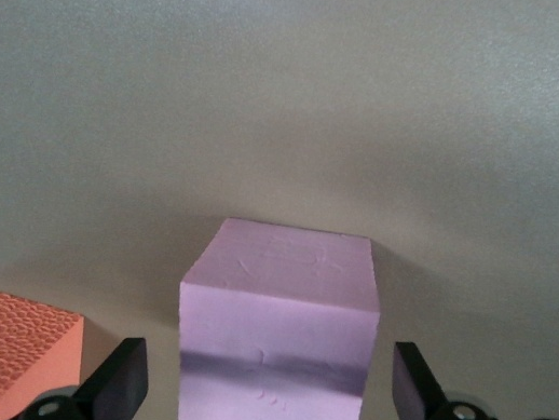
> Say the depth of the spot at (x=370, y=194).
Roughly 175 mm from the viewpoint.
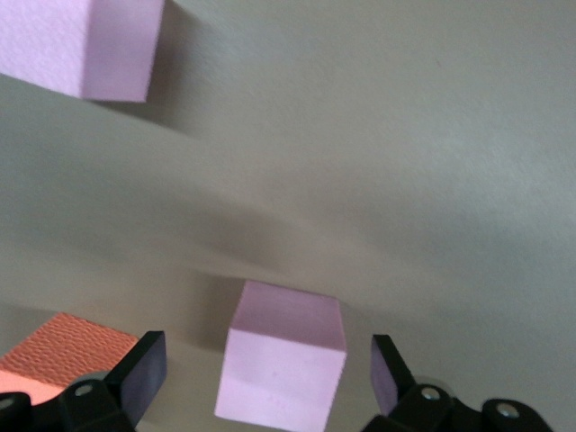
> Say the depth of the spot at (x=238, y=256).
Roughly 234 mm from the viewpoint.
